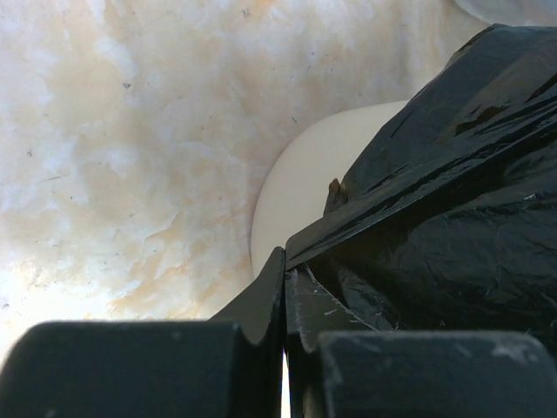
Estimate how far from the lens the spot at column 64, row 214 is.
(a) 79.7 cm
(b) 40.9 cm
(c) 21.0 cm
c
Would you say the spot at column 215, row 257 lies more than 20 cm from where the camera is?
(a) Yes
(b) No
a
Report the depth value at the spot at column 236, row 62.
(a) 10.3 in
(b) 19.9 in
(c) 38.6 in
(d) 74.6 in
a
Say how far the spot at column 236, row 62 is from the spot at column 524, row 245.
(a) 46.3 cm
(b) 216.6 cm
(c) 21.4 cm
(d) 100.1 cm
c
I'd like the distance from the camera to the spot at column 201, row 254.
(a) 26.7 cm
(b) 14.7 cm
a
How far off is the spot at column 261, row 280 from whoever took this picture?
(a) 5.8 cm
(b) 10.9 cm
b
